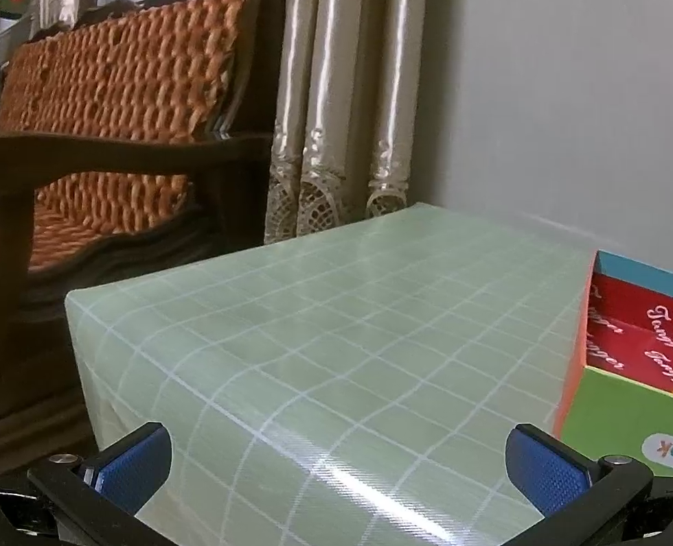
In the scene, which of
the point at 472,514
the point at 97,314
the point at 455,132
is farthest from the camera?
the point at 455,132

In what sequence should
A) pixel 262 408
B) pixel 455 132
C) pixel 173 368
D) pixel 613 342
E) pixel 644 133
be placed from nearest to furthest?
pixel 262 408, pixel 173 368, pixel 613 342, pixel 644 133, pixel 455 132

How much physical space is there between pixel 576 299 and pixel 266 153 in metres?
0.533

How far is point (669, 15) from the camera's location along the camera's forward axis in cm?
51.3

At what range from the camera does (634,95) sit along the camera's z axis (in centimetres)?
57.6

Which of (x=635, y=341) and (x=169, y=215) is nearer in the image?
(x=635, y=341)

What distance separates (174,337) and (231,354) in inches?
1.59

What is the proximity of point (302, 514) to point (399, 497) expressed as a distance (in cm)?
4.9

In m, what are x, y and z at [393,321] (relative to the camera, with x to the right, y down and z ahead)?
(0.040, 0.034, 0.364)

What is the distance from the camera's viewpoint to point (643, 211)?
1.974ft

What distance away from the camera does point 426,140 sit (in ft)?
2.619

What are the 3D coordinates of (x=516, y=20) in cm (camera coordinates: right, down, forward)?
(26.2, -37.5, 65.8)

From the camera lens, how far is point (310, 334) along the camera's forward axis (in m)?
0.332

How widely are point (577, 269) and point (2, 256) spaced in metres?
0.689

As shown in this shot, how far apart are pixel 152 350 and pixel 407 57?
589 mm

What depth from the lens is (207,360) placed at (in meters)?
0.286

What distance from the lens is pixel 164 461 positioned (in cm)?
12.2

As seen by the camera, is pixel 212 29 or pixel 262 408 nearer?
pixel 262 408

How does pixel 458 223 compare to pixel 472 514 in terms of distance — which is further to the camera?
pixel 458 223

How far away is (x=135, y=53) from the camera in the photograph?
39.58 inches

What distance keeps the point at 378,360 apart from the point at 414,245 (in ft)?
0.850

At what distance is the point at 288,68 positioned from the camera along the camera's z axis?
0.713 metres

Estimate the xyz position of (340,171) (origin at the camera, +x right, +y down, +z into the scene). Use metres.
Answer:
(0.005, -0.150, 0.750)
